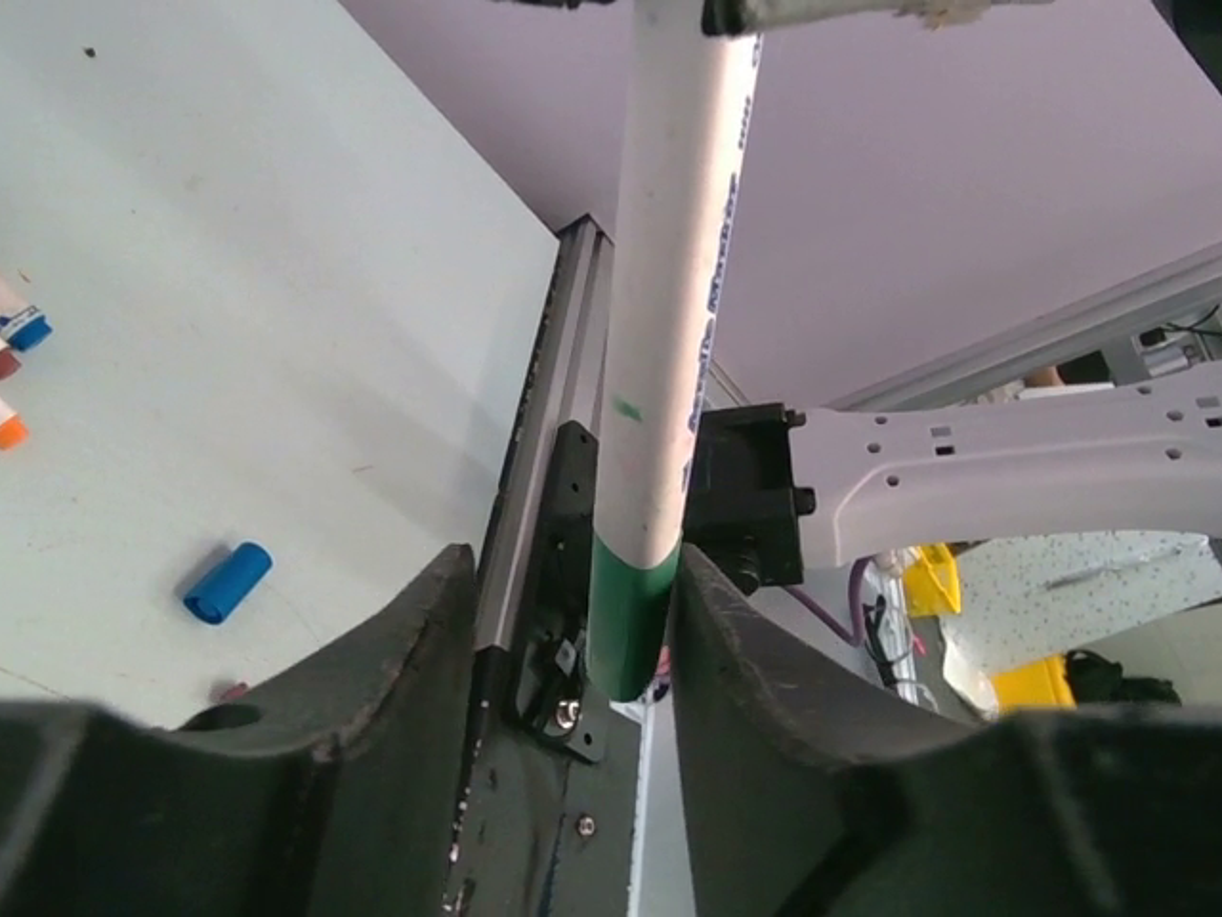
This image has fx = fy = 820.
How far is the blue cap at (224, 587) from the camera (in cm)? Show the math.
Actual size ≈ 3.3 cm
Endpoints: (196, 616), (262, 550)
Size in pixels = √((262 - 196)² + (616 - 550)²) = 93 px
Depth = focal length · actual size / size in pixels = 820 · 3.3 / 93 = 29.1 cm
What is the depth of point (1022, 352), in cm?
67.1
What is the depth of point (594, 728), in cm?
43.3
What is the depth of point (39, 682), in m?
0.251
